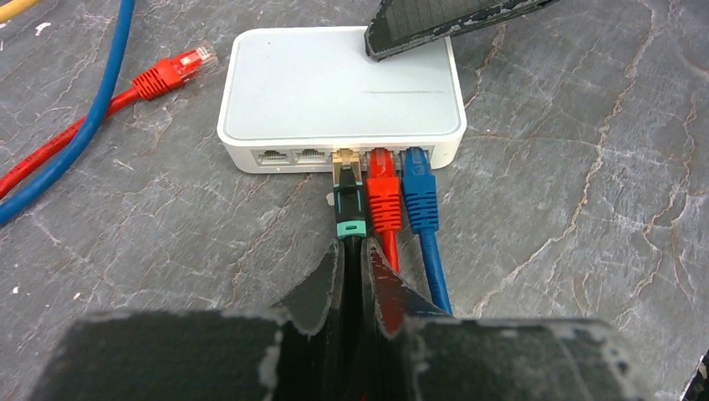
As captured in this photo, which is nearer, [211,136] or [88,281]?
[88,281]

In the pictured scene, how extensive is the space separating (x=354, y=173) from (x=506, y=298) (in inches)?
3.12

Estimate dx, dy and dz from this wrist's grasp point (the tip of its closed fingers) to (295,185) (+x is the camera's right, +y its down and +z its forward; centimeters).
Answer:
(-2.8, -2.6, 1.7)

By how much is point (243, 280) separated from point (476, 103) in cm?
14.0

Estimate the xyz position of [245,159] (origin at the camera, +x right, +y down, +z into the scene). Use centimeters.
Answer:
(-4.9, -1.8, 15.5)

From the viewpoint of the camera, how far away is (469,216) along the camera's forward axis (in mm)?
159

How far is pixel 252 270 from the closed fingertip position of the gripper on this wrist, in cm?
4.4

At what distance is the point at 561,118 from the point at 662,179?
0.172 ft

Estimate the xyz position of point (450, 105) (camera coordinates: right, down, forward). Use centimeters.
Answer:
(3.8, -4.1, 15.2)

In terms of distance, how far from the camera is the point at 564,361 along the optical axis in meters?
0.031

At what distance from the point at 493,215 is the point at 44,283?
0.631 feet

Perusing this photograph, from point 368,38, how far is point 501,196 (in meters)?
0.091

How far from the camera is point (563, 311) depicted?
14.3 cm

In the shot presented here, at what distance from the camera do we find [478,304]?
145mm

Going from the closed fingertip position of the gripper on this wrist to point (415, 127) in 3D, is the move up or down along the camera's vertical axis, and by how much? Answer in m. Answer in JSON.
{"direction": "up", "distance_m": 0.049}

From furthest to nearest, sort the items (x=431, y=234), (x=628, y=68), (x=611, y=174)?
(x=628, y=68) > (x=611, y=174) > (x=431, y=234)

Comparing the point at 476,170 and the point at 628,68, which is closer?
the point at 476,170

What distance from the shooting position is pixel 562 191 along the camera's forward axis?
16.4 cm

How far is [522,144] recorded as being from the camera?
0.174 metres

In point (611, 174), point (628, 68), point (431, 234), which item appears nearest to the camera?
point (431, 234)

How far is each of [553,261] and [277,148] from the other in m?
0.124

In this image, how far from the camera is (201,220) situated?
0.524 feet

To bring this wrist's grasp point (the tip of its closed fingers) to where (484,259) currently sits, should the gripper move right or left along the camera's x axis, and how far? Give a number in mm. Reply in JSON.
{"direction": "right", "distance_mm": 54}

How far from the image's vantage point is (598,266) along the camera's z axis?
15.0 cm

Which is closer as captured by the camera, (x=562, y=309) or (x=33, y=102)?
(x=562, y=309)

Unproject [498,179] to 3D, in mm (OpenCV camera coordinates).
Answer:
(64, -11, 167)

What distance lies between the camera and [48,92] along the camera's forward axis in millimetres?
189
